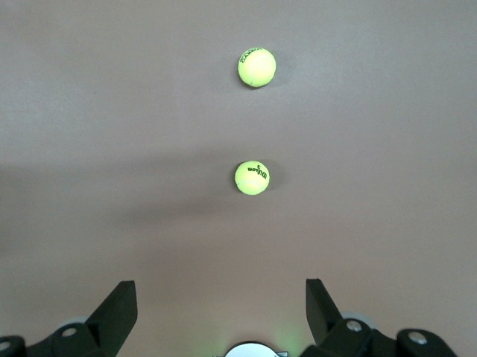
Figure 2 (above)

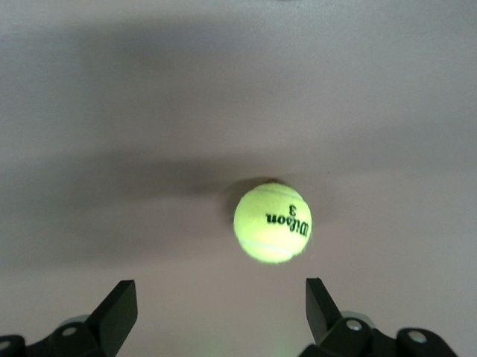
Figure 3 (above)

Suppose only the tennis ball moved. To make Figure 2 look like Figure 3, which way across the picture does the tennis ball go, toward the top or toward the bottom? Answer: toward the bottom
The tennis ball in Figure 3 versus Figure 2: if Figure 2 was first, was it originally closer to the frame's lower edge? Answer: no
